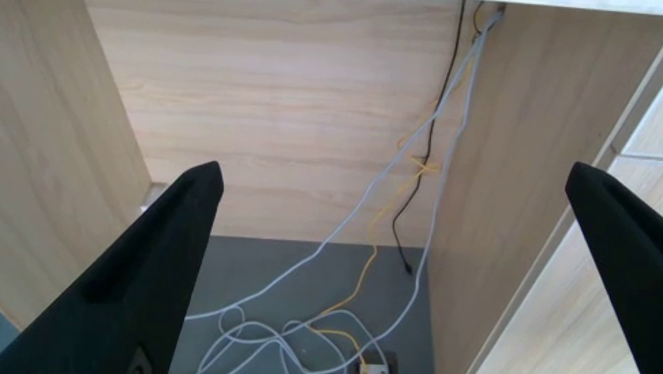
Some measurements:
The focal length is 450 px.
The surface at (411, 85) lies at roughly 638 millimeters from the camera.
The surface at (188, 36) lies at roughly 619 millimeters from the camera.
The surface at (523, 111) lies at roughly 443 millimeters from the camera.
